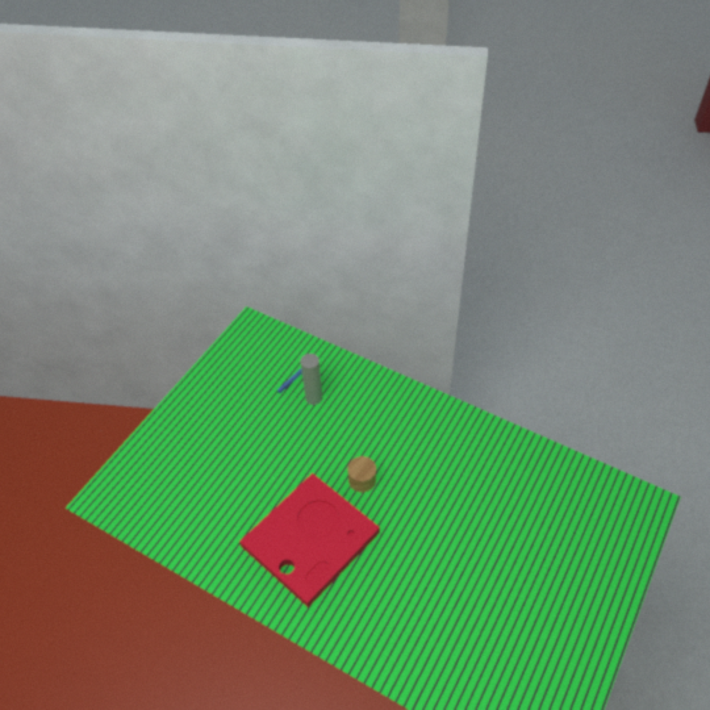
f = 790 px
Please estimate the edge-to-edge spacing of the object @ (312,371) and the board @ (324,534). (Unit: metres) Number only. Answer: 0.11
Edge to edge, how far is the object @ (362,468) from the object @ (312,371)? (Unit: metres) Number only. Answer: 0.11
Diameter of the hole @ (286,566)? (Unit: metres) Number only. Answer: 0.02
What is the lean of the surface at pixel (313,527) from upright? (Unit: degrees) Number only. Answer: 90
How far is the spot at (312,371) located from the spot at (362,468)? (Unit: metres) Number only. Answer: 0.14
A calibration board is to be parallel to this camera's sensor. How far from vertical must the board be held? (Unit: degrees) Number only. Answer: 51
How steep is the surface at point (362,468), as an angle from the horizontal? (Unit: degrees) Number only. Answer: 0
